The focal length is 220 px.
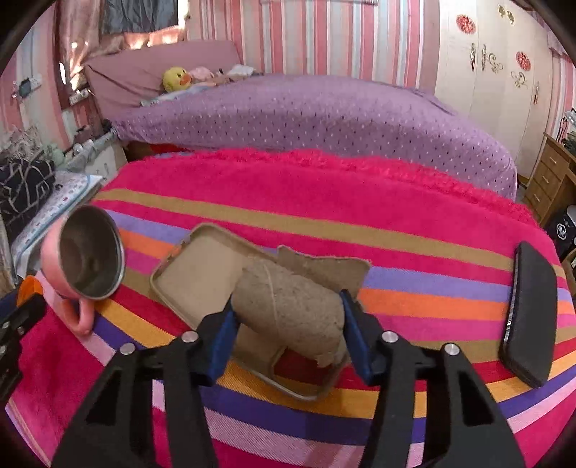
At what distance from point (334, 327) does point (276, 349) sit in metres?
0.045

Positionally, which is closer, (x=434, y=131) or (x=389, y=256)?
(x=389, y=256)

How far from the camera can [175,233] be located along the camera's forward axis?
0.597 feet

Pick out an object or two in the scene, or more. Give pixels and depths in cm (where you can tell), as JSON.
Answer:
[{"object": "purple dotted bed", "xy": [306, 115], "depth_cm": 69.3}, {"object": "black phone", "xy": [529, 317]}, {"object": "beige phone case", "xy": [202, 274], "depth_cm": 15.3}, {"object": "yellow duck plush", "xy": [175, 79], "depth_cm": 118.6}, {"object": "crumpled brown cardboard roll", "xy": [288, 310], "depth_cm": 9.9}]

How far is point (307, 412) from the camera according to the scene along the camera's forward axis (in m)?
0.093

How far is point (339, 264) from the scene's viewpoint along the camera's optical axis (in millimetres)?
118

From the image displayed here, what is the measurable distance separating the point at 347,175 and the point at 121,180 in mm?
304

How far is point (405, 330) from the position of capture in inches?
4.80

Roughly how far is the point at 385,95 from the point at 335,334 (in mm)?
1171

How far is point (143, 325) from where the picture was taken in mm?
126

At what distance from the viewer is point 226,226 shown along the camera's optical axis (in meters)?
0.183

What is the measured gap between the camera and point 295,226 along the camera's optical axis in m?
0.181

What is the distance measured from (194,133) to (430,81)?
83.66 inches

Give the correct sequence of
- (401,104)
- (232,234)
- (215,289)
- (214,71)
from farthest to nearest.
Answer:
(214,71), (401,104), (232,234), (215,289)

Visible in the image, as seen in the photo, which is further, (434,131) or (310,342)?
(434,131)

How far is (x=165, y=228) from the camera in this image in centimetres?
18.6

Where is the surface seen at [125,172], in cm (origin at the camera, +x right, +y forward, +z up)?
(-25.0, 26.3, 9.9)

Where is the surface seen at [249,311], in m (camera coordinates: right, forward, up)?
(-0.019, 0.102, -0.036)
